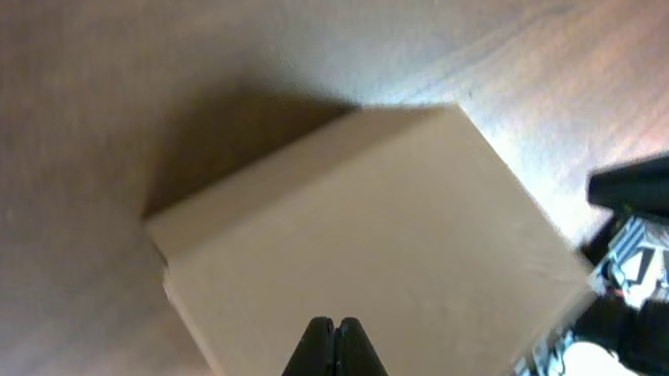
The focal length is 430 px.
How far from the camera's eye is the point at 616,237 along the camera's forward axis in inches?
23.56

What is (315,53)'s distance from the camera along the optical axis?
323mm

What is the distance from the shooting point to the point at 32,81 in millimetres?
236

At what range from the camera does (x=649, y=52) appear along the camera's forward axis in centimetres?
59.4

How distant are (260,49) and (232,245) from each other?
0.504 feet

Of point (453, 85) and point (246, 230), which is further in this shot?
point (453, 85)

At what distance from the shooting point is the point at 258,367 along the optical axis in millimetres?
192

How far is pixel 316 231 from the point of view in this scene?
221mm

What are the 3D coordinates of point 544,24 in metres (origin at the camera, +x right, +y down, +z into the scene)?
(0.229, -0.178, 0.461)

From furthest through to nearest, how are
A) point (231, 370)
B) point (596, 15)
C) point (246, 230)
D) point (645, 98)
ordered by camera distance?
point (645, 98), point (596, 15), point (246, 230), point (231, 370)

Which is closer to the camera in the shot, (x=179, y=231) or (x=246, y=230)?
(x=246, y=230)

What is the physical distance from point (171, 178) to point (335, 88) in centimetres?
13.9

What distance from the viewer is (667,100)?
0.65 metres

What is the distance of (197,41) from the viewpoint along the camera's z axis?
277 mm

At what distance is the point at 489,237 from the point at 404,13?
212 millimetres

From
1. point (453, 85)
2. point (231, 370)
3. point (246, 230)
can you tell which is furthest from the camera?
point (453, 85)

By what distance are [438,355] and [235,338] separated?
9.9cm

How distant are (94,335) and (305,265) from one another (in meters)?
0.16

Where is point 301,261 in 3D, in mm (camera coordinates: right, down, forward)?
(-16, 36, 214)

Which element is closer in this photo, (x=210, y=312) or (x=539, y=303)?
(x=210, y=312)

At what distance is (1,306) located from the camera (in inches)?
9.64

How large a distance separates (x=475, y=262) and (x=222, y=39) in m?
0.21

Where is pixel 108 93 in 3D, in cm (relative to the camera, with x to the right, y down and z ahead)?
(-13.4, -5.6, 25.6)
